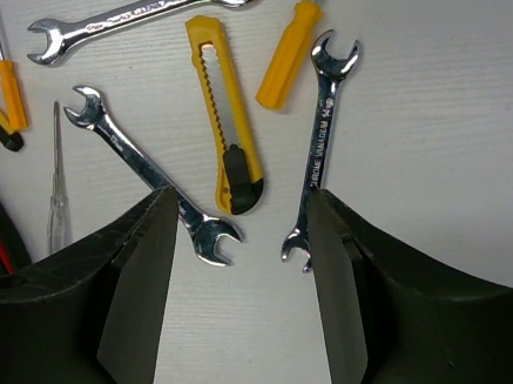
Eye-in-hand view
Query: Tell me whether the orange screwdriver at (11, 88) or the largest wrench at (331, 69) is closer to the end effector's fingertips.
Result: My pick is the largest wrench.
